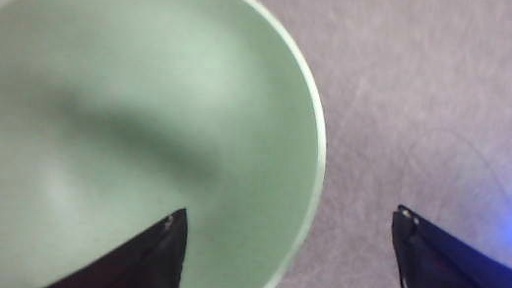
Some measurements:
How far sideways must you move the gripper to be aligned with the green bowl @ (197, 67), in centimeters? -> left by 4.9 cm
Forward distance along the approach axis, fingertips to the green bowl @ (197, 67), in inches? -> about 4.6 in
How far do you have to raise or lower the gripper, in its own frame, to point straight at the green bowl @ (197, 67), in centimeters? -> up by 2.1 cm
